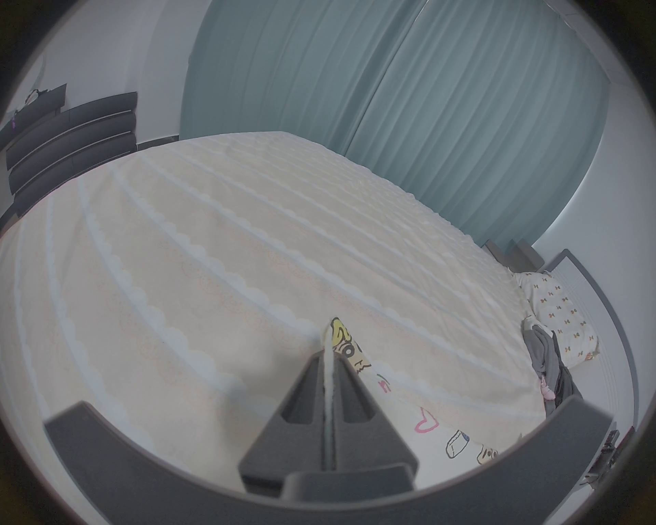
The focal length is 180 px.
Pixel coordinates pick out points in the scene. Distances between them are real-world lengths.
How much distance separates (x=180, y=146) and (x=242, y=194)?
0.318 metres

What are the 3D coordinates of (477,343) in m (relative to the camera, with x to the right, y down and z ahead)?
(0.269, 0.145, 0.240)

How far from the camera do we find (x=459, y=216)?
106.2 centimetres

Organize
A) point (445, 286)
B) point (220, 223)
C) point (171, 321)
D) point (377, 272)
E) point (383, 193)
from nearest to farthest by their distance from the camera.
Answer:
1. point (171, 321)
2. point (220, 223)
3. point (377, 272)
4. point (445, 286)
5. point (383, 193)

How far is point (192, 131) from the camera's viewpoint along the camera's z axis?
3.844 ft

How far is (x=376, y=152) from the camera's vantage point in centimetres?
99.0

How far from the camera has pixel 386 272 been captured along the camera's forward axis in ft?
0.892

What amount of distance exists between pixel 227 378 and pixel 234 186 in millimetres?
294

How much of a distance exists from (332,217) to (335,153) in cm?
66.8

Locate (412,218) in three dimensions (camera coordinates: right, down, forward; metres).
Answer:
(0.283, -0.146, 0.541)

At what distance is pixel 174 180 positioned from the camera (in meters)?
0.229

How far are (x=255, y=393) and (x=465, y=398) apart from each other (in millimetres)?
254

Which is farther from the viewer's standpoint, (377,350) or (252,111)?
(252,111)

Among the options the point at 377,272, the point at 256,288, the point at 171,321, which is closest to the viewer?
the point at 171,321

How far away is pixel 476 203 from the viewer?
96.4 cm

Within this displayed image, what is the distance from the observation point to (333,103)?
86.5cm

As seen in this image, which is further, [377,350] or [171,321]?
[377,350]

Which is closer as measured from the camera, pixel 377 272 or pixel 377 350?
pixel 377 350

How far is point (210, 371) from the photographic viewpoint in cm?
10.5

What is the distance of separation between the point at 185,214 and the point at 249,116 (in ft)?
4.465

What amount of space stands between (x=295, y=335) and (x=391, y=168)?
1.188 m

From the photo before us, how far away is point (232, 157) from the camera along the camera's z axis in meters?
0.363

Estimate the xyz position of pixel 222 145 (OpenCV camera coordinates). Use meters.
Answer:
(-0.297, -0.334, 0.405)
